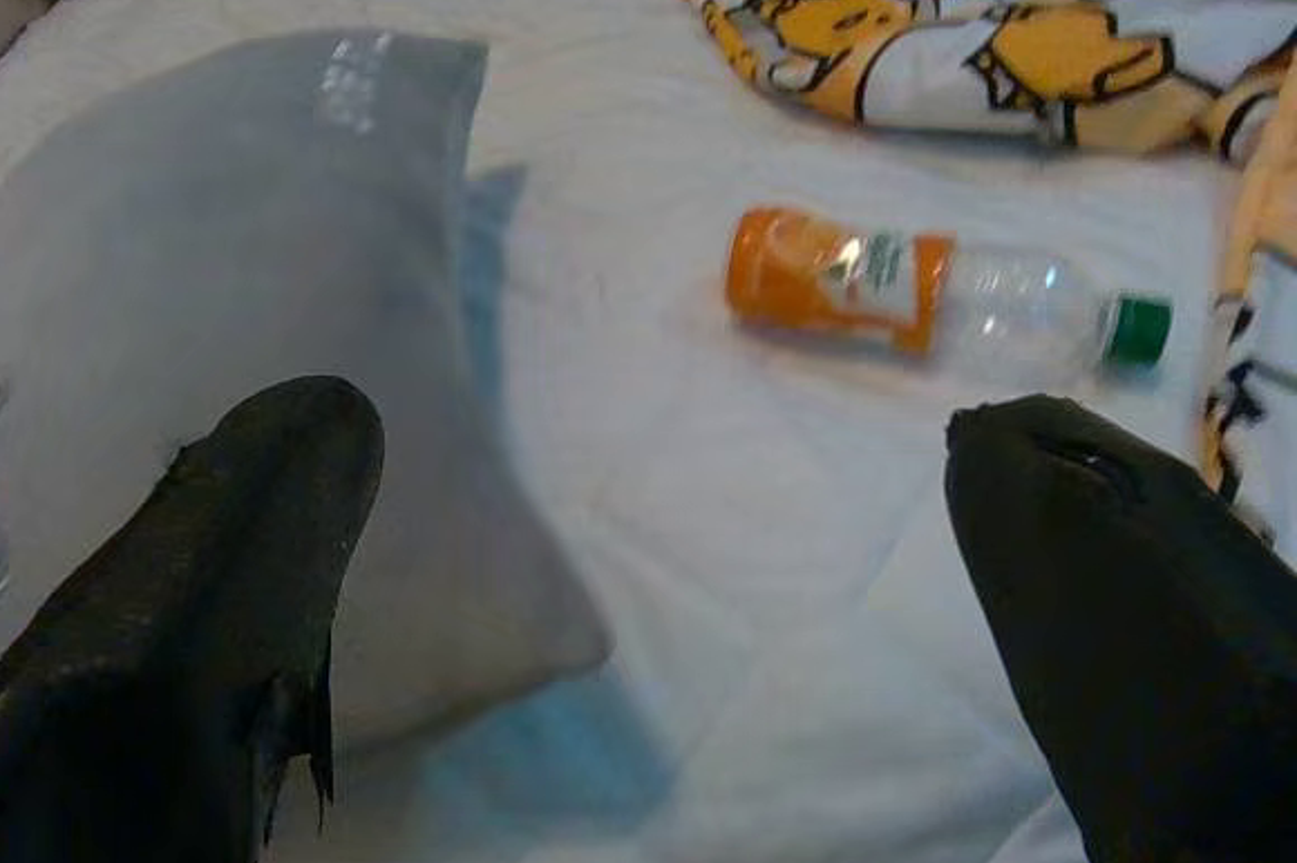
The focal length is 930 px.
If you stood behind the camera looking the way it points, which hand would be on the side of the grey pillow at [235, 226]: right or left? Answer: left
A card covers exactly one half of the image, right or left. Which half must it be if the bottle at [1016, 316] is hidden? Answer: right
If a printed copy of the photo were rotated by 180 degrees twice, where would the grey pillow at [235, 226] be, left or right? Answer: left
